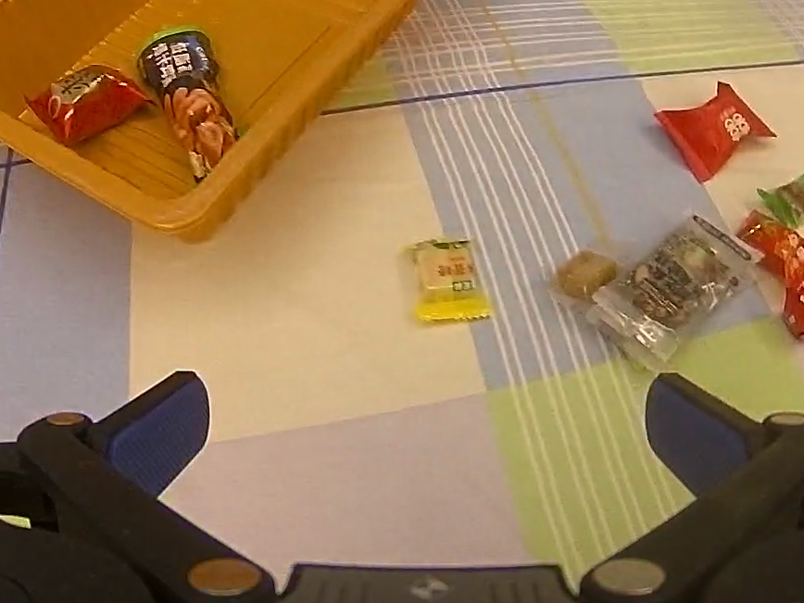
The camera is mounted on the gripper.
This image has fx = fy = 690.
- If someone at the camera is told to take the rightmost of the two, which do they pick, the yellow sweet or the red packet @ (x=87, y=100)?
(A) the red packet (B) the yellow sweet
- (B)
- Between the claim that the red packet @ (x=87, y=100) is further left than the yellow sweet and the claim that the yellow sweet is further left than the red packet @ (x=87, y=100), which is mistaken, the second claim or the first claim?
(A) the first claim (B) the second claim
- (B)
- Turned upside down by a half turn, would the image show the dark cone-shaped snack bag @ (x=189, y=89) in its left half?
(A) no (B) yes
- (A)
